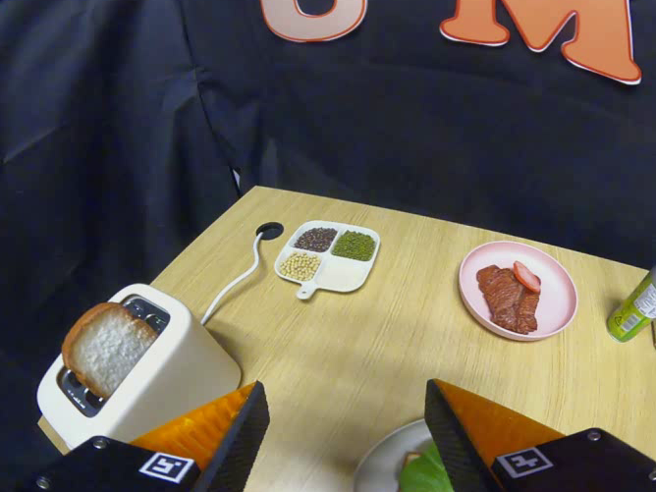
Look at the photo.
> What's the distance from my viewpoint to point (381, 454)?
It's about 262 mm away.
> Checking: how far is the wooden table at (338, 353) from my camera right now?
Estimated at 396 mm.
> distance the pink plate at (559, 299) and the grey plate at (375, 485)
They're about 403 mm apart.
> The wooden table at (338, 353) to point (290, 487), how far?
Estimated: 210 mm.
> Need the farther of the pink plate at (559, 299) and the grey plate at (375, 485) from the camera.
The pink plate, it's more distant.
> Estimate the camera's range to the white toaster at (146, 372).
Maybe 218 mm.
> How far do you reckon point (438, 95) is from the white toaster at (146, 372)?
approx 629 mm
